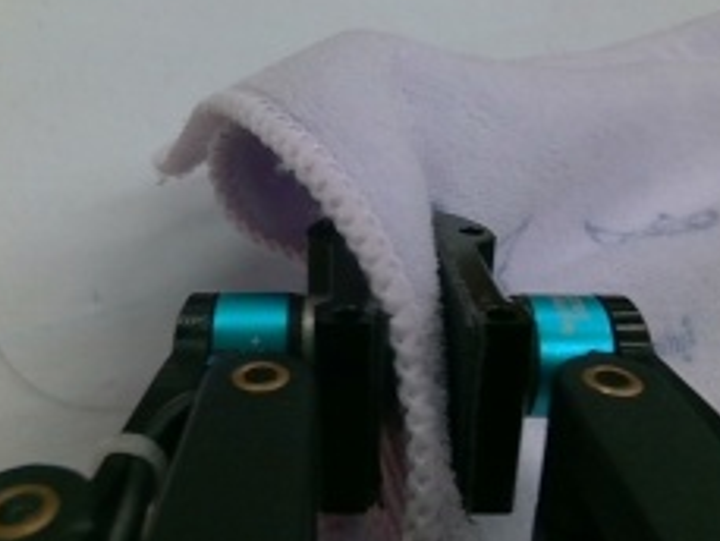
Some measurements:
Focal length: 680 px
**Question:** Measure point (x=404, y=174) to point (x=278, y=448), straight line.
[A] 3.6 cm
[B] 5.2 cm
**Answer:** B

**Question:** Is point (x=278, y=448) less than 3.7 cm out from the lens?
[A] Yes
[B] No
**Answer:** B

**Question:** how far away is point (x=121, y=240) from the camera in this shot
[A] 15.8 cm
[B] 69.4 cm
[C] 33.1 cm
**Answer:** A

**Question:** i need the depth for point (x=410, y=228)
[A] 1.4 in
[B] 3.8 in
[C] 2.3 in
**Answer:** B

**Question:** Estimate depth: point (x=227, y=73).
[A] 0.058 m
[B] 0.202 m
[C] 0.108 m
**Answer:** B

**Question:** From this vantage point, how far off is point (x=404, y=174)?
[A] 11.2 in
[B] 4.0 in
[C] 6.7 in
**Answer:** B

